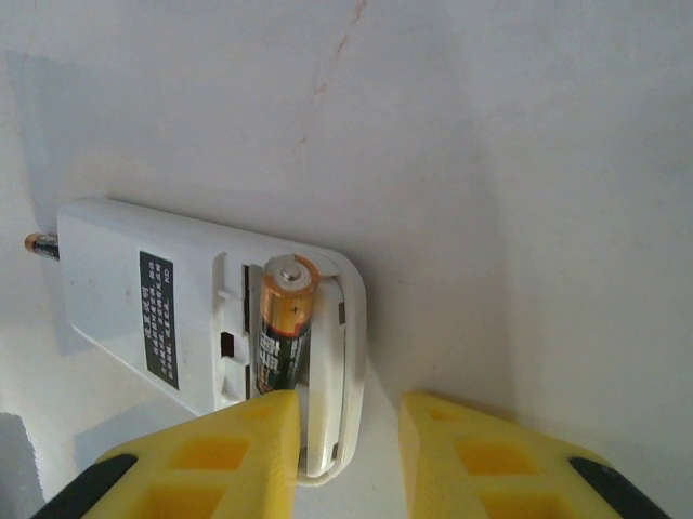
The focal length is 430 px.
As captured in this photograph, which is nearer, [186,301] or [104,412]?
[186,301]

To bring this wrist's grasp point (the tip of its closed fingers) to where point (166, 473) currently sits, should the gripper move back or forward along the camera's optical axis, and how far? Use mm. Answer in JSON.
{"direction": "back", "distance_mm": 34}

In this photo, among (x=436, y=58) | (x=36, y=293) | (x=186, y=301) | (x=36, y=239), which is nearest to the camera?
(x=436, y=58)

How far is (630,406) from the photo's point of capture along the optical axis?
0.066 meters

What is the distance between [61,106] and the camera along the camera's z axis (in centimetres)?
17.3

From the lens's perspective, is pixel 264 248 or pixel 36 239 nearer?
pixel 264 248

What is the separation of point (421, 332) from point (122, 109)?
0.413ft

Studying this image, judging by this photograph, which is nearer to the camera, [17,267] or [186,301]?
[186,301]

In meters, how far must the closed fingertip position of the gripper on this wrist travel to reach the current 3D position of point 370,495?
0.027

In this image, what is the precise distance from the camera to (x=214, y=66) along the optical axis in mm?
112

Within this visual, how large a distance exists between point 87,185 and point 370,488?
155 mm

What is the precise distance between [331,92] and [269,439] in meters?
0.069

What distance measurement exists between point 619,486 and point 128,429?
0.192 meters

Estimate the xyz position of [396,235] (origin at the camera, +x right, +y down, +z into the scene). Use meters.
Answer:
(0.011, -0.005, 0.087)

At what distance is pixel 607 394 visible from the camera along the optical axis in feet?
0.222

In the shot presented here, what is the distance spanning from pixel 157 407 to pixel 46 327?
0.116 meters

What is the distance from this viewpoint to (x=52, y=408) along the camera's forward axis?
0.251 meters

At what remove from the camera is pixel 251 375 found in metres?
0.098

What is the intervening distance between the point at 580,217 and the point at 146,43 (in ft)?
0.427

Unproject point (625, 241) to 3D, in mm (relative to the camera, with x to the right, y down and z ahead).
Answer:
(42, -3, 63)

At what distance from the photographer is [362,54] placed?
8.4 cm

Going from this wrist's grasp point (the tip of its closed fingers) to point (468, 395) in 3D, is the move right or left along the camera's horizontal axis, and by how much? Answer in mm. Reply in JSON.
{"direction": "right", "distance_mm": 23}

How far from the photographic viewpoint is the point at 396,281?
8.9 cm

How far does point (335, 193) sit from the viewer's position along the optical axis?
94 mm

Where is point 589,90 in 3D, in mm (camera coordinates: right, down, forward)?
(36, -25, 62)

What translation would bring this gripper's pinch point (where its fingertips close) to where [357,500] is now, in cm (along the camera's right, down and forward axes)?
(0.2, 2.7, 1.3)

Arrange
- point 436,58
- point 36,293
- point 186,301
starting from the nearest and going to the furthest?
point 436,58
point 186,301
point 36,293
